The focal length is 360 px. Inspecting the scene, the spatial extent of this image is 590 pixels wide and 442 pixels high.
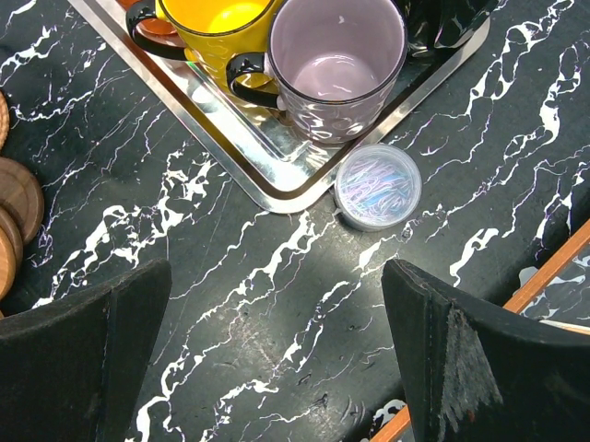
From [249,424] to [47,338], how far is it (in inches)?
10.37

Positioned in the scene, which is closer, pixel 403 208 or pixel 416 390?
pixel 416 390

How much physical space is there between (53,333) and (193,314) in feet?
0.798

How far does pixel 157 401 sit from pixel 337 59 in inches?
12.82

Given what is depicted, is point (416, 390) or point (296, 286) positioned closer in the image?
point (416, 390)

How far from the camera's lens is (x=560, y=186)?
29.2 cm

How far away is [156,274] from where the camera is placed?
13.1cm

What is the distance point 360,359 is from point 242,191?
0.171 m

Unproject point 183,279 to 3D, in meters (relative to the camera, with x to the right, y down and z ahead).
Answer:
(-0.096, 0.047, 0.312)

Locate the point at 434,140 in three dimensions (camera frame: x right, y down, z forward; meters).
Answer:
(0.118, -0.071, 0.306)

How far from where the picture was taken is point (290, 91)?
9.03 inches

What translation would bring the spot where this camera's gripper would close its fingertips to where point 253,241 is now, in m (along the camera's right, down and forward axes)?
(-0.028, -0.002, 0.161)

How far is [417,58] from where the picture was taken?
12.36 inches

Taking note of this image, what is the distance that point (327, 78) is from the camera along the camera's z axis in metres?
0.308

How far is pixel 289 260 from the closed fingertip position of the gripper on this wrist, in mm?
157

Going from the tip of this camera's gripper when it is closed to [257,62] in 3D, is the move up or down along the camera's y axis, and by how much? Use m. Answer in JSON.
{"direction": "up", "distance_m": 0.126}

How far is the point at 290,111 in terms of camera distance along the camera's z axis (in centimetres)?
27.2

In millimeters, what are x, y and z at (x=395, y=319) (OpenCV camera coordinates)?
(37, 35, 133)

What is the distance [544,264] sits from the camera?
0.858 feet

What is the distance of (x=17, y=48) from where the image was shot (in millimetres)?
352

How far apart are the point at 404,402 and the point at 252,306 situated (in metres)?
0.144

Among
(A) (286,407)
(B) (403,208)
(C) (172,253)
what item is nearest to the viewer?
(B) (403,208)

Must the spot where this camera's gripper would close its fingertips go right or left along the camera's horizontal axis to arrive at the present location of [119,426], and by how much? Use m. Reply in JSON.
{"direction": "left", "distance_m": 0.042}

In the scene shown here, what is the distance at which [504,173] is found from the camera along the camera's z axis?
0.297 meters

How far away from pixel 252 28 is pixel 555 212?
27.2 centimetres

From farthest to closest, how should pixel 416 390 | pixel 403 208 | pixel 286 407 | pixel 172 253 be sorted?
1. pixel 172 253
2. pixel 286 407
3. pixel 403 208
4. pixel 416 390

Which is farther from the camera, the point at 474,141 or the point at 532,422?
the point at 474,141
